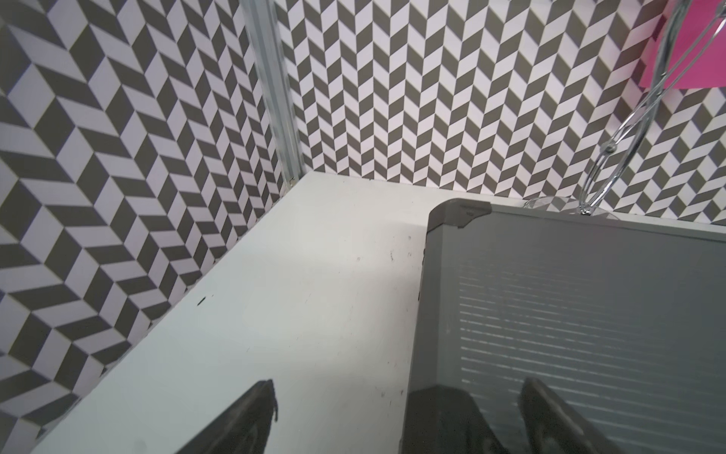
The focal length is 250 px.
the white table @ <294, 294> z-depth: 262mm
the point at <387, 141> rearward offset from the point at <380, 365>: 255mm
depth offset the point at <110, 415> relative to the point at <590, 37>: -144mm
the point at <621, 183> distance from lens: 417mm
